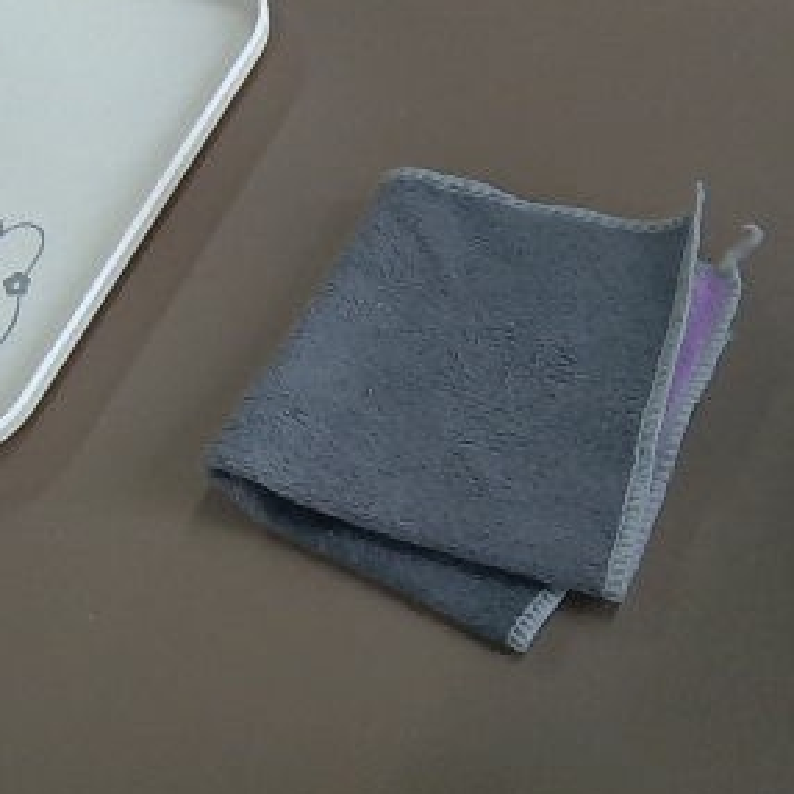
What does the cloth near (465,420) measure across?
~0.120 metres
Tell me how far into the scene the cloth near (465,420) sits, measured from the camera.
~0.373 metres
